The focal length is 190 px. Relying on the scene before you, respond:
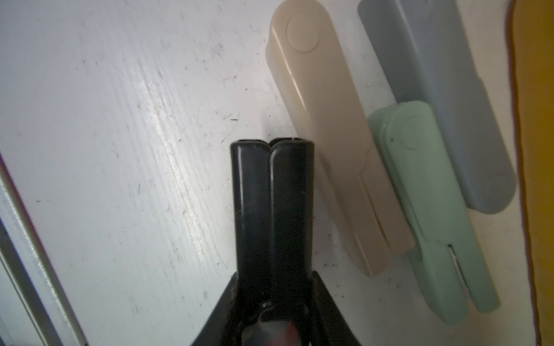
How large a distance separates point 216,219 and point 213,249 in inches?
0.74

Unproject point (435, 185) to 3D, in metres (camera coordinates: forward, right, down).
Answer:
(0.107, 0.089, 0.008)

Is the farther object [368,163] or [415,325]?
[415,325]

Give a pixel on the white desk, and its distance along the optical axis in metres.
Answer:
(120, 150), 0.109 metres

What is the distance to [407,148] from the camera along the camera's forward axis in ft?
0.334

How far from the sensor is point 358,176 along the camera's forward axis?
0.101 metres

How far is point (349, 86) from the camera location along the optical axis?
0.309ft

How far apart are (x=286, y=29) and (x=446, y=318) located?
19.0 centimetres

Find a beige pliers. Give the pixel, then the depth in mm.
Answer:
(326, 143), 97 mm

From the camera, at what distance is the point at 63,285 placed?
115mm

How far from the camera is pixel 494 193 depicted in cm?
11.2

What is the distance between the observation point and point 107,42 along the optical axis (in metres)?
0.102

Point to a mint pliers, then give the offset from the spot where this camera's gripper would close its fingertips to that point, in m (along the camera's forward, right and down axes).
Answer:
(419, 203), offset (0.013, 0.080, -0.033)

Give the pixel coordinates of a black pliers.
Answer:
(271, 195)

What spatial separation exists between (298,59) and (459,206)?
11.8 cm

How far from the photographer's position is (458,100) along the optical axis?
10.2 centimetres

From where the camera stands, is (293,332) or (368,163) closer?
(293,332)

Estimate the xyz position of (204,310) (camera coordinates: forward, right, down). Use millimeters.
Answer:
(128, -47, 86)

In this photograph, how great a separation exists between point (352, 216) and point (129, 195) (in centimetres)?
12.7

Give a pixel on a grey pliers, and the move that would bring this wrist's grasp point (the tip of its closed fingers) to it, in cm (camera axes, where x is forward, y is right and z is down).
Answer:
(435, 89), offset (0.6, 8.3, -9.0)

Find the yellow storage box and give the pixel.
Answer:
[536,150]

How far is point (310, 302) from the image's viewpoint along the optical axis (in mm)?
80

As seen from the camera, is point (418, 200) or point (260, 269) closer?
point (260, 269)
